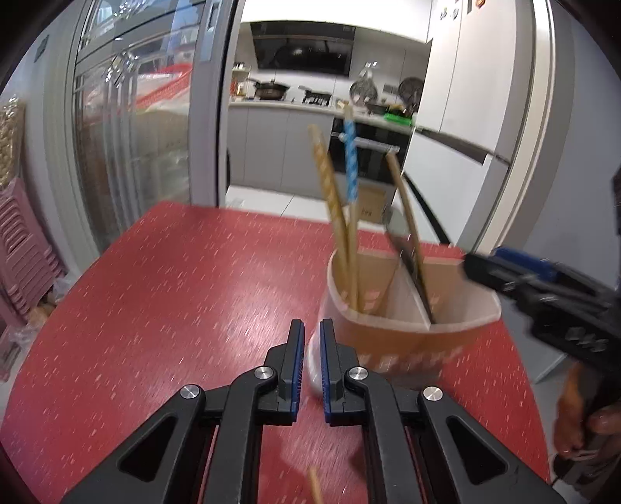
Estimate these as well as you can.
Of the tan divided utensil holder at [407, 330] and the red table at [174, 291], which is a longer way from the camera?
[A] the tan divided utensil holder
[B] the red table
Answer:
[B] the red table
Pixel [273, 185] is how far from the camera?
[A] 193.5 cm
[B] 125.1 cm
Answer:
[A] 193.5 cm
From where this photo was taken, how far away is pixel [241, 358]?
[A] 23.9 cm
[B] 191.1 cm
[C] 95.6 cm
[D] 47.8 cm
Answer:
[A] 23.9 cm
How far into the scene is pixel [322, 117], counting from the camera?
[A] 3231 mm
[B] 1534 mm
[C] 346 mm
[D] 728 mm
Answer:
[B] 1534 mm
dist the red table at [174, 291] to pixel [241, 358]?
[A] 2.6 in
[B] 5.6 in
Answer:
[B] 5.6 in
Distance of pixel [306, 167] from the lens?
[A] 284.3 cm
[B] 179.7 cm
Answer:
[B] 179.7 cm
